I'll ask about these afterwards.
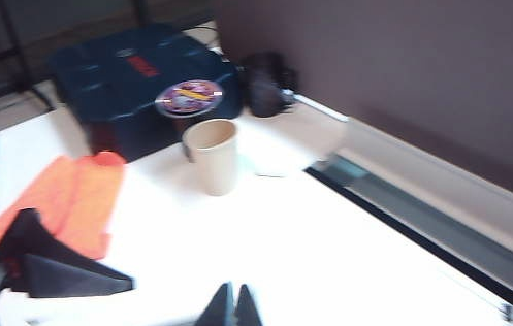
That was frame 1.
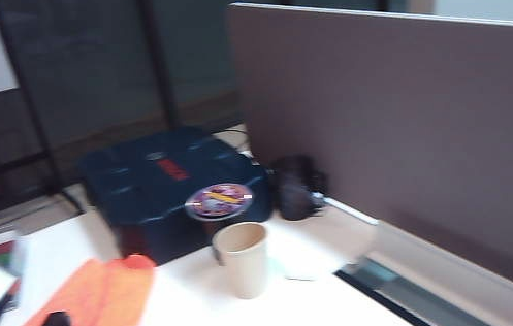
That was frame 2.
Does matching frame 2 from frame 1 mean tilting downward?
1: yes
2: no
2

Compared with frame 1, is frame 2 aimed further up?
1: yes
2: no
1

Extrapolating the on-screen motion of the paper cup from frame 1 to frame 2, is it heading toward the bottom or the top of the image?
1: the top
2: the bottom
2

